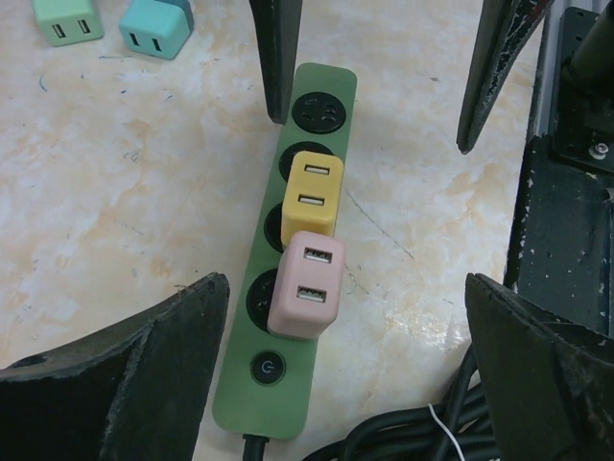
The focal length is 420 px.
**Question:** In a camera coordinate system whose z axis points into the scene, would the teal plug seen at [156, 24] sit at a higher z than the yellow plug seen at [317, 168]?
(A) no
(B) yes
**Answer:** (B)

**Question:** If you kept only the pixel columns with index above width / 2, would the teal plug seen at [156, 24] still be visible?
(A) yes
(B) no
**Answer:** (B)

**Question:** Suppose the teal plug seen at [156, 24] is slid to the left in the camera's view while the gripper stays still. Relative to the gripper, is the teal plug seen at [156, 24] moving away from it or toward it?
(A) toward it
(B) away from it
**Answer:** (B)

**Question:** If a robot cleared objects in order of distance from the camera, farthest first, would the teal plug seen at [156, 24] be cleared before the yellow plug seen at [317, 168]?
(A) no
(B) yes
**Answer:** (B)

